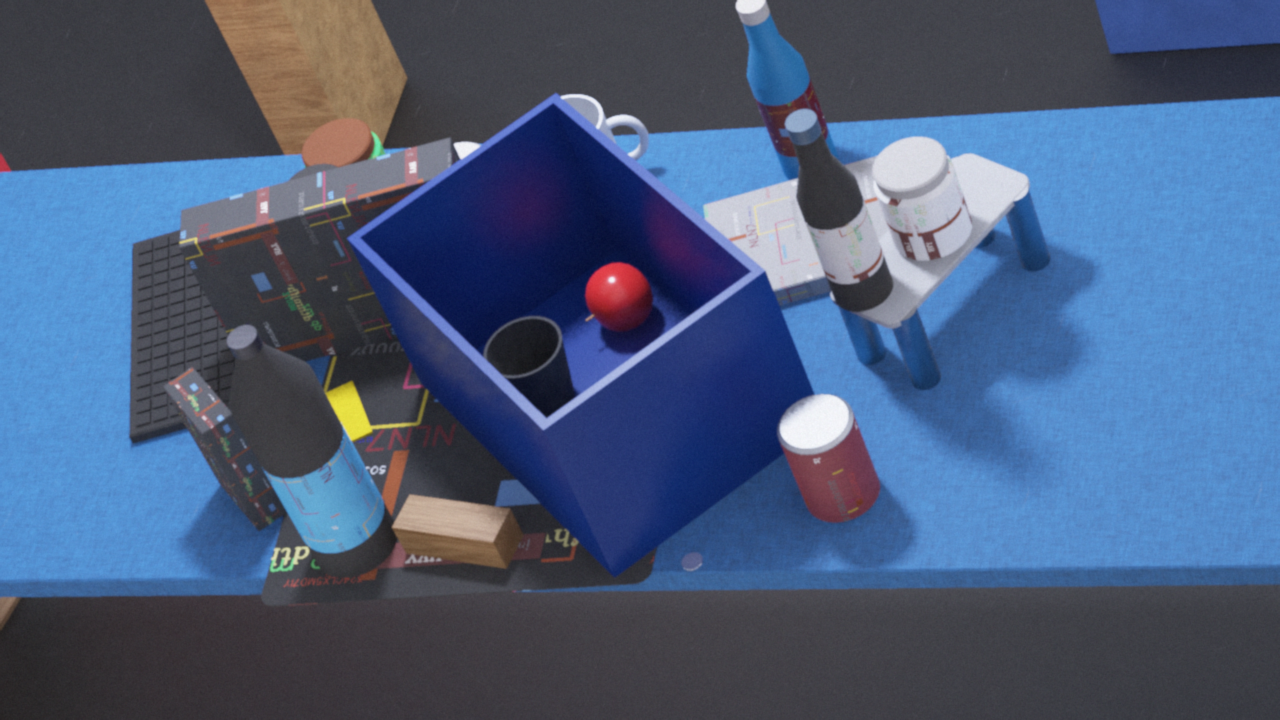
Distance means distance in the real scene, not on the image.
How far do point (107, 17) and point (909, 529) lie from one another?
250.7cm

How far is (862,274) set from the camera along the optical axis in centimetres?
347.9

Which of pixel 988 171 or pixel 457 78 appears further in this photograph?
pixel 457 78

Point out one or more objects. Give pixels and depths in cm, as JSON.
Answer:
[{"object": "coin", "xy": [692, 561], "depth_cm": 349.8}, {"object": "bottle", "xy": [778, 82], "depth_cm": 370.9}]

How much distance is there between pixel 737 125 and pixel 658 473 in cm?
159.4

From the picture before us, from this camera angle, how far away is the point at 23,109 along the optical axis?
5.51 meters

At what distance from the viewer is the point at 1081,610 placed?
4258mm

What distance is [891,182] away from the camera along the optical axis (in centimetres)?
347.3

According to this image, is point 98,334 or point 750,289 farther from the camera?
point 98,334

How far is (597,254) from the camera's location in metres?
3.81

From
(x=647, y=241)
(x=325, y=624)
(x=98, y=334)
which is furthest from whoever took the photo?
(x=325, y=624)

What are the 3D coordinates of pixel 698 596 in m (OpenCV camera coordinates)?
(0.071, 0.288, 4.450)

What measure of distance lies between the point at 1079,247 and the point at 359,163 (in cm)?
73.6

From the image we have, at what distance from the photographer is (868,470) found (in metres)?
3.45

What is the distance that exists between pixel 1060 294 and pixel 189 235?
888 mm

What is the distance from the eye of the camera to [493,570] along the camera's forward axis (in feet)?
11.71

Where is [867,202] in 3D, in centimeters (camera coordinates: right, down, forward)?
(23.3, -16.1, 373.0)

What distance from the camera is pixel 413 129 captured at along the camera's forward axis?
17.084 ft
